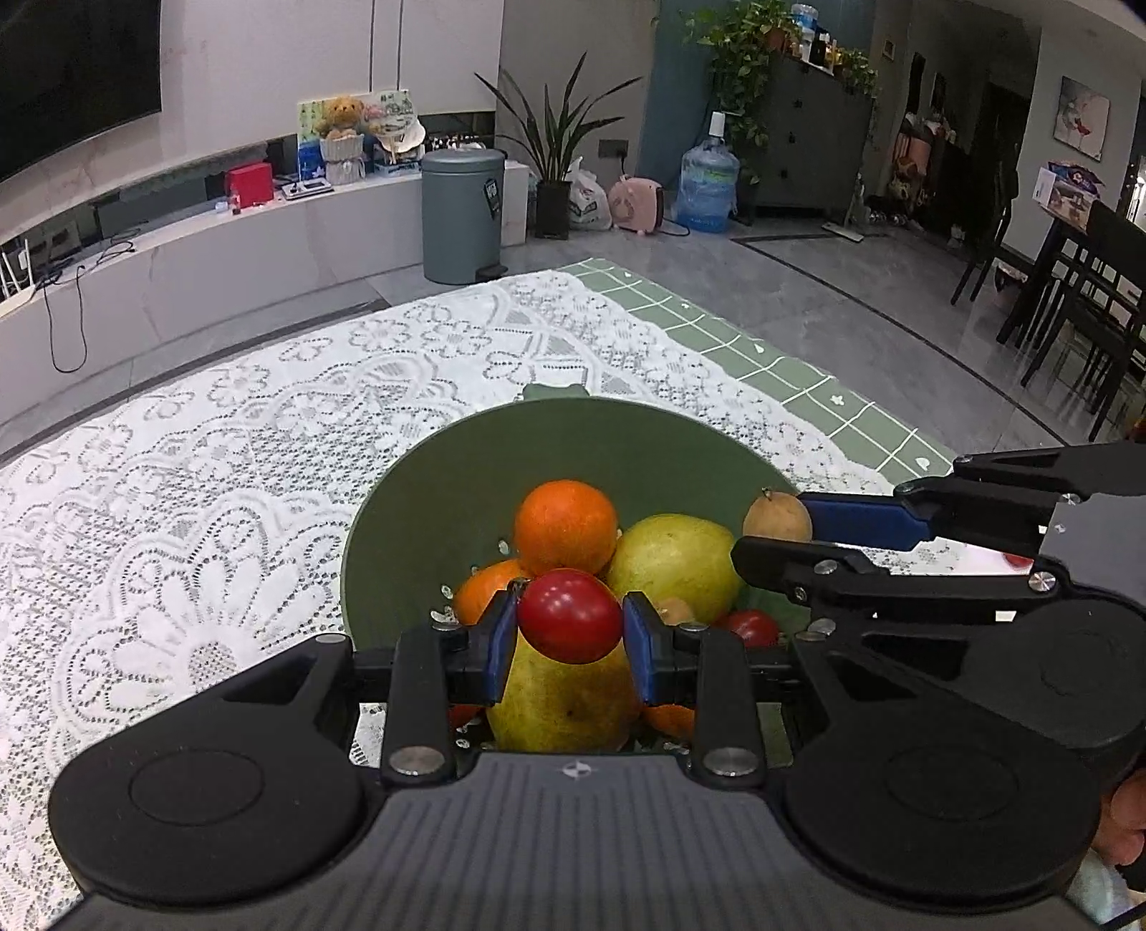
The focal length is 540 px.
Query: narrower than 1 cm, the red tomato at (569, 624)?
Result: no
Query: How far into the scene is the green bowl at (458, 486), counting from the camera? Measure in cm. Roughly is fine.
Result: 25
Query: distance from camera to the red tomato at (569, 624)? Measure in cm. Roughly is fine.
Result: 14
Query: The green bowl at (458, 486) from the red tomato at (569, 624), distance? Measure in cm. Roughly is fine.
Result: 13
